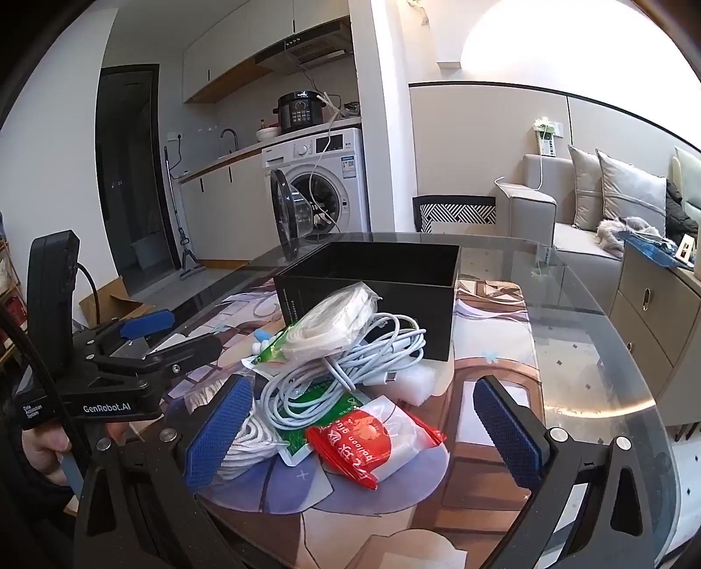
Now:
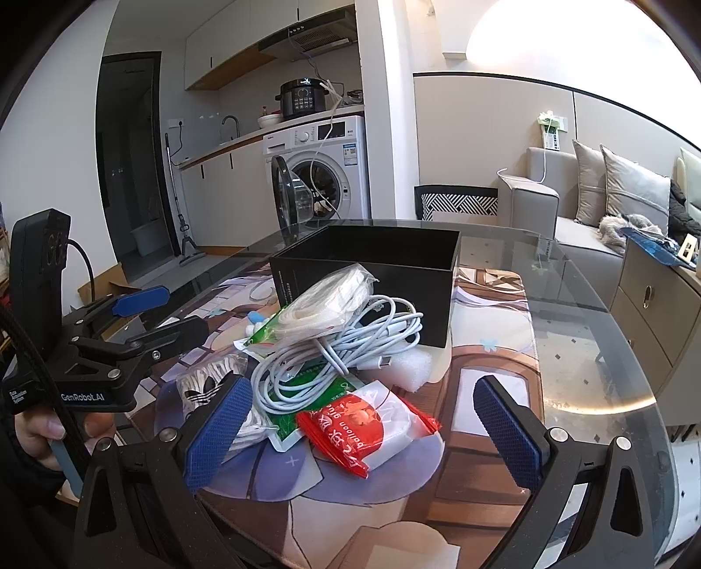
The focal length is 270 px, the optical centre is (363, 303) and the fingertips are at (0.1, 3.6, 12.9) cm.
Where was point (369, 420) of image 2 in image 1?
[377, 434]
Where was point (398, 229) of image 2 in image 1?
[399, 245]
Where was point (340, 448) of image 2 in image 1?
[350, 461]
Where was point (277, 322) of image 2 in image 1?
[285, 341]
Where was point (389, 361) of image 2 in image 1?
[395, 376]
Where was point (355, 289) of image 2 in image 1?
[361, 308]
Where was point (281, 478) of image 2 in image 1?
[292, 491]
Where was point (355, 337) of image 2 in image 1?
[361, 354]
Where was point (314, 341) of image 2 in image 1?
[322, 359]
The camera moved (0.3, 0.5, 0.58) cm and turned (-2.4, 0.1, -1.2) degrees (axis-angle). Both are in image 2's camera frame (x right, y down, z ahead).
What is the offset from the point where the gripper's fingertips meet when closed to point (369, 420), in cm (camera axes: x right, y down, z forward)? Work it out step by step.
In image 1: (377, 434)
Lens distortion: small
With the camera's turn undone = (377, 434) rotated by (2.4, -0.1, 1.2) degrees = (374, 421)
Shift in x = 374 - 369 = 5 px, too small to triangulate
Depth by eye ≈ 14.7 cm
Right of the camera ≈ 0.4 cm
Down from the camera ≈ 6.8 cm
From the fingertips = (right, down, depth) - fingertips = (0.4, 6.8, 14.7) - (0.1, 3.6, 12.9) = (0.3, 3.2, 1.8) cm
Between the fingers? no
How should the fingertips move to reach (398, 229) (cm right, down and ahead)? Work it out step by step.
In image 1: (399, 245)
Lens distortion: small
With the camera's turn undone = (399, 245) rotated by (2.4, -0.1, 1.2) degrees = (400, 234)
Shift in y = 234 - 229 = 5 px, too small to triangulate
Depth by eye ≈ 30.9 cm
Right of the camera ≈ 4.2 cm
Down from the camera ≈ -8.8 cm
From the fingertips = (right, down, depth) - fingertips = (4.2, -8.8, 30.9) - (0.1, 3.6, 12.9) = (4.1, -12.4, 18.0) cm
Between the fingers? no
